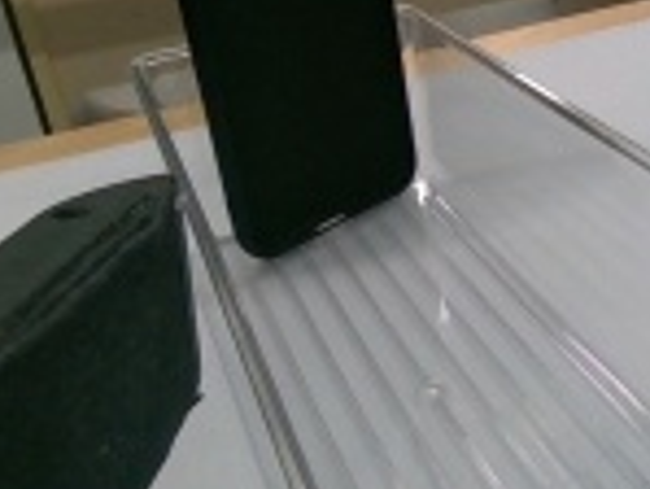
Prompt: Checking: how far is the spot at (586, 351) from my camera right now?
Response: About 26.9 centimetres.

